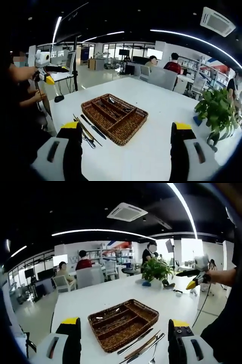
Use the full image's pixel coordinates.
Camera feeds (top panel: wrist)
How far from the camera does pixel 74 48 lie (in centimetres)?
67.2

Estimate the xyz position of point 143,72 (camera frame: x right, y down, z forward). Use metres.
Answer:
(0.533, -0.478, 2.317)

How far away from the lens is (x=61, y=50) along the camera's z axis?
176.80 inches

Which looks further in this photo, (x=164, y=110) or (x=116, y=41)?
(x=116, y=41)

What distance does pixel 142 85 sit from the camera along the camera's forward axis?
41.57 inches

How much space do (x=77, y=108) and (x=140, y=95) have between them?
0.560m

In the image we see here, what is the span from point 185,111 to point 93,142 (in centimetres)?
72.4

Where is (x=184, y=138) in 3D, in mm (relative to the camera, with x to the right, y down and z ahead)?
(65, 55, 57)

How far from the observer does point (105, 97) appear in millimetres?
598

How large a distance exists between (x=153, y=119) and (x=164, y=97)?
1.297ft

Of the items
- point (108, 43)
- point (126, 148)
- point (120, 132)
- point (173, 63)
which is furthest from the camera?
point (108, 43)

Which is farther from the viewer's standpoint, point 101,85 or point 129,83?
point 129,83

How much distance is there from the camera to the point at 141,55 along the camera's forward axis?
6122 mm

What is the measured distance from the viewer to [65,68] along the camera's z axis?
0.311m

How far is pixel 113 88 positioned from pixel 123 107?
0.347m

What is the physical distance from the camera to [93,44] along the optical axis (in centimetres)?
586.6

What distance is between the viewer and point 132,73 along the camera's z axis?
4992 millimetres
